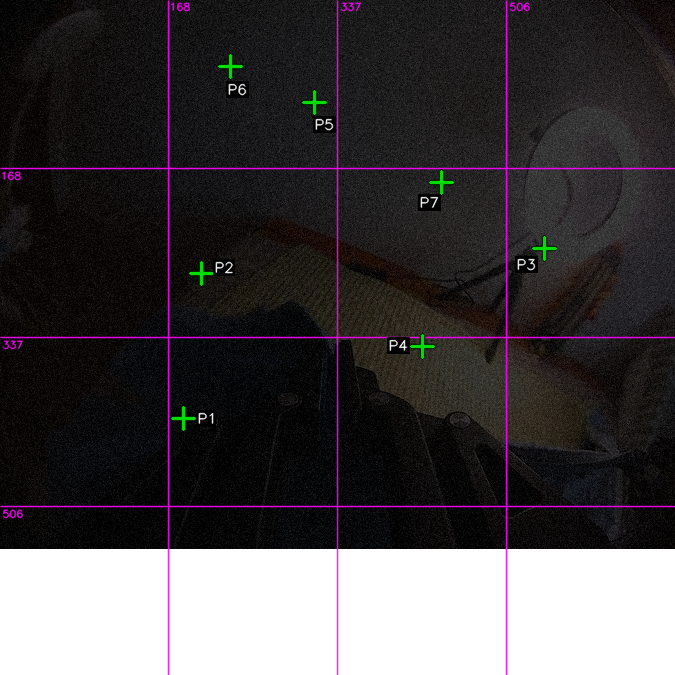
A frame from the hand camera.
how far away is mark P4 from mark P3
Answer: approx. 25.2 centimeters
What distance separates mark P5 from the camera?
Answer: approx. 35.6 centimeters
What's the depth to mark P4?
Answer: approx. 34.5 centimeters
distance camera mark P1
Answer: approx. 17.9 centimeters
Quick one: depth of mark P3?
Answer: approx. 30.9 centimeters
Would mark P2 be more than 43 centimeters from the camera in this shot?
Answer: no
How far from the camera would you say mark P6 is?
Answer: approx. 33.1 centimeters
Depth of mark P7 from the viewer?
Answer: approx. 38.4 centimeters
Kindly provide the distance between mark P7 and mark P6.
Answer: approx. 43.6 centimeters
